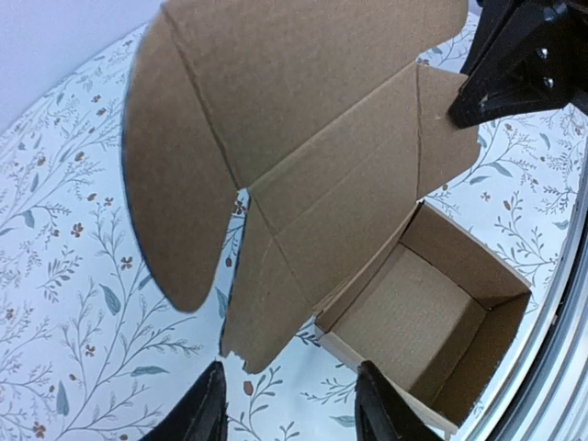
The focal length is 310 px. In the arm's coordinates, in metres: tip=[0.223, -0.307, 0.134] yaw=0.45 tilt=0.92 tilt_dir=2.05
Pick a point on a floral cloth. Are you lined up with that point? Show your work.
Floral cloth: pixel (98, 357)
Spot straight below the gripper: (298, 373)
Offset right in the image: about -0.170 m
Offset up in the image: about -0.005 m (measured parallel to the ground, though from here the point appears above the landing spot)
Image right, in the arm's axes = (cos(yaw), sin(yaw)) = (cos(0.45), sin(0.45)) = (0.900, 0.435)
Image up, in the arm's axes = (-sin(yaw), cos(yaw)) = (-0.435, 0.900)
Move = offset right * image right + offset up * image up = -0.170 * (0.900, 0.435) + (-0.005) * (-0.435, 0.900) = (-0.151, -0.078) m
Goal = tip + move = (0.223, -0.307) + (-0.151, -0.078) = (0.072, -0.385) m
Distance to move = sqrt((-0.151)^2 + (-0.078)^2) = 0.170 m
Lined up (within 0.02 m)? 0.170 >= 0.02, so no
